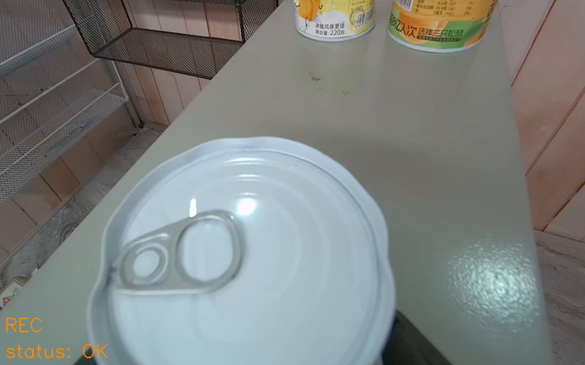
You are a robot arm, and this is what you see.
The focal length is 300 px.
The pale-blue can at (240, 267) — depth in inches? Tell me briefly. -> About 3.2 inches from the camera.
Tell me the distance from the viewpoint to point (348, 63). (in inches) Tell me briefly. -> I'd say 9.6 inches.
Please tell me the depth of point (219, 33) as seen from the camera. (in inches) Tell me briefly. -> Approximately 21.4 inches.
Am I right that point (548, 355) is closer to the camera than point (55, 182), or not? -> Yes.
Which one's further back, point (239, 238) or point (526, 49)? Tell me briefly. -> Looks like point (526, 49).
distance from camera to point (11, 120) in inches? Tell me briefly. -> Looks like 20.1 inches.
